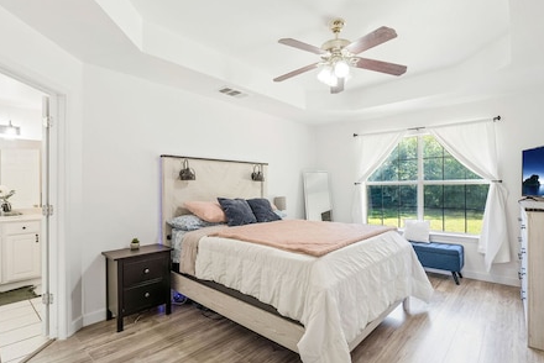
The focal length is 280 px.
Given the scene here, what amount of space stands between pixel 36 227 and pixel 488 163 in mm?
5966

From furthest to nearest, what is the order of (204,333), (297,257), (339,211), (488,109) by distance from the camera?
(339,211)
(488,109)
(204,333)
(297,257)

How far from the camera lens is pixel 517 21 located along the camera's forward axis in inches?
75.5

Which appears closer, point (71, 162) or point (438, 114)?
point (71, 162)

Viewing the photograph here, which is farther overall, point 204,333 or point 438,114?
point 438,114

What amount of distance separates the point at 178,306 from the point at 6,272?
2251 millimetres

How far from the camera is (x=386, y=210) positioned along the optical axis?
4.73m

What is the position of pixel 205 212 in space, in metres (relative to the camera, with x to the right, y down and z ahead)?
(-0.74, 0.36, 3.27)

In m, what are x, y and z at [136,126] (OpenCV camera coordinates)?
(-1.43, -0.59, 3.09)

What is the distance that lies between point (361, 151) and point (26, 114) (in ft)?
16.9

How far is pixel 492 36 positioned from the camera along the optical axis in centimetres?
265

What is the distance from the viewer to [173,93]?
11.2 feet

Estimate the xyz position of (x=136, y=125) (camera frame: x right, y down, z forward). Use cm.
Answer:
(-143, -60, 309)

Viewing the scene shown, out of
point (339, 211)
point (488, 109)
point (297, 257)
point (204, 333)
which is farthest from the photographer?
point (339, 211)

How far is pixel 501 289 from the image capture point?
326 centimetres

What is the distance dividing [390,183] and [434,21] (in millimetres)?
2702

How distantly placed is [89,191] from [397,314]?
10.6 ft

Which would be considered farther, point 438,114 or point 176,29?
point 438,114

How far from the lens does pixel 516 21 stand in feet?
6.30

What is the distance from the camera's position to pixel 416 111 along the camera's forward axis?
4.25 metres

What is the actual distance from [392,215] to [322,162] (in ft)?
5.31

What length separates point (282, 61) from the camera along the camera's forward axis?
11.0 feet

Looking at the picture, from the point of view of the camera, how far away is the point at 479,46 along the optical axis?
2852 mm
